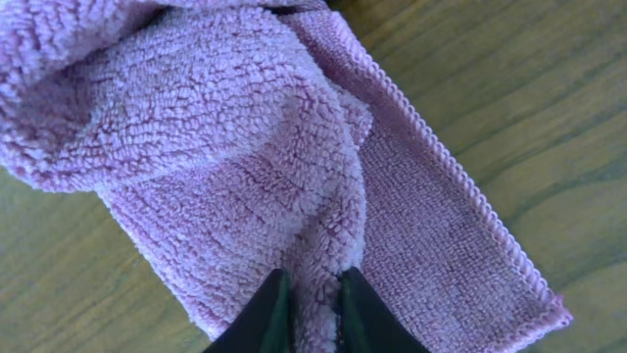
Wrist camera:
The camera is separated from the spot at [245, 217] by 10.0 centimetres.
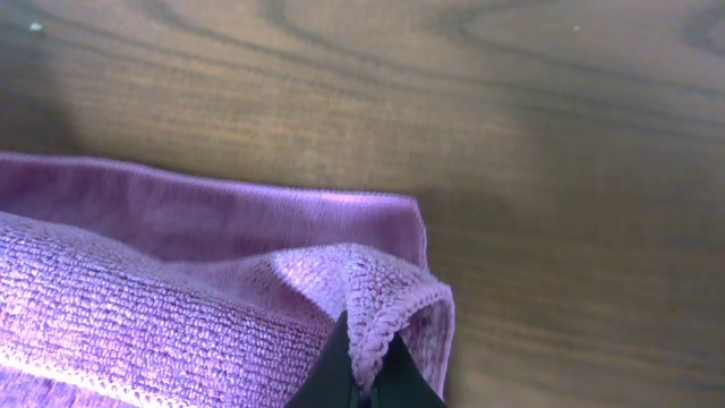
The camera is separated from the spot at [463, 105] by 19.6 centimetres.
